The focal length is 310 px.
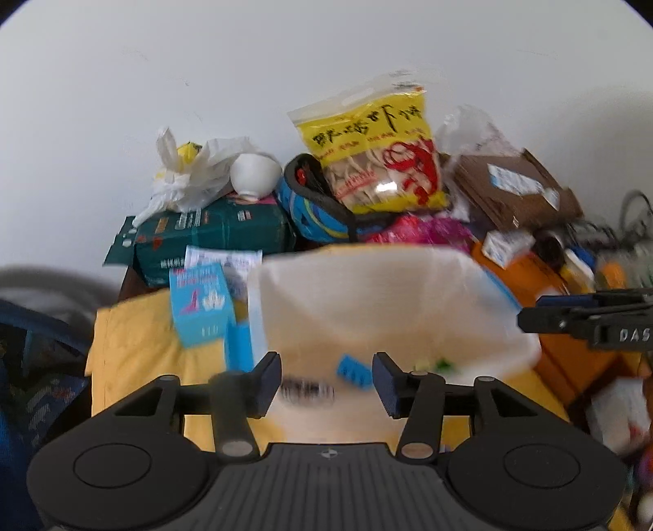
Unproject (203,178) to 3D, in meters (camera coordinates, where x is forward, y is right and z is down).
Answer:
(0.463, -0.207, -0.189)

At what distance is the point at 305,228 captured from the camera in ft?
1.790

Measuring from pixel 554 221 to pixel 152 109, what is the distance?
808 mm

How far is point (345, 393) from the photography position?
1.154 ft

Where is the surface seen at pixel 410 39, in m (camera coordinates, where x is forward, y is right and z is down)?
(0.458, 0.178, -0.527)

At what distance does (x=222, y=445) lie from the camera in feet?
0.199

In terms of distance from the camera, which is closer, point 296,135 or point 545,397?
point 545,397

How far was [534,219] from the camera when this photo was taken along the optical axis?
0.439 metres

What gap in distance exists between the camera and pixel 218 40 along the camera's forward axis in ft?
1.291

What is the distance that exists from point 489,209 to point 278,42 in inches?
19.32

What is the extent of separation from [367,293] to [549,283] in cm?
33.3

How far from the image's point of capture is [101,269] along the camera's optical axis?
61.8 centimetres

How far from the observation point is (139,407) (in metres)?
0.075

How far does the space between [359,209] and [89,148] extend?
583mm

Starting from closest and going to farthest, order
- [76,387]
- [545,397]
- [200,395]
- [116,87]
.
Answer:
[200,395] → [545,397] → [116,87] → [76,387]

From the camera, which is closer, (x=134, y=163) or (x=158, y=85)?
(x=158, y=85)

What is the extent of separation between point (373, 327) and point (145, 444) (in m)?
0.374

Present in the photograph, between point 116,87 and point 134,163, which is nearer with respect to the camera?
point 116,87

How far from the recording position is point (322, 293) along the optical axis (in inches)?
13.98

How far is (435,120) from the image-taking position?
0.570m

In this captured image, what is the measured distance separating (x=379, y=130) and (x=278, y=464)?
575 mm

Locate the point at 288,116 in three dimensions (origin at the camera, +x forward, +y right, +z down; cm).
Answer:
(53.5, -7.5, -34.7)

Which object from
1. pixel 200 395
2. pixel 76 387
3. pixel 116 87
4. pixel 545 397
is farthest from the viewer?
pixel 76 387
